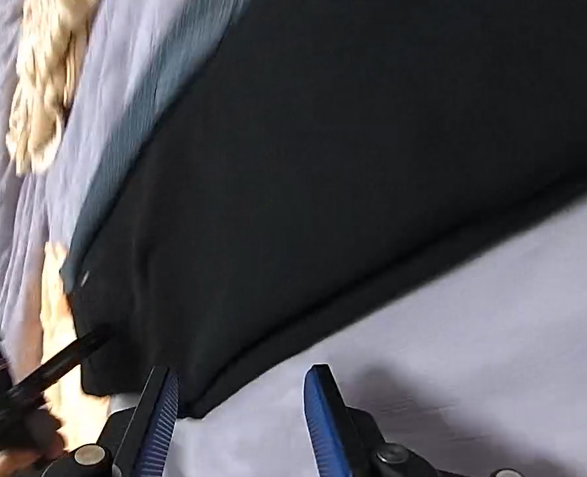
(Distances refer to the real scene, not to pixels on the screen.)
point (80,41) → point (59,5) length = 5.7cm
point (80,41) z-depth = 40.1cm
true distance point (424,413) to point (521,446) = 4.1cm
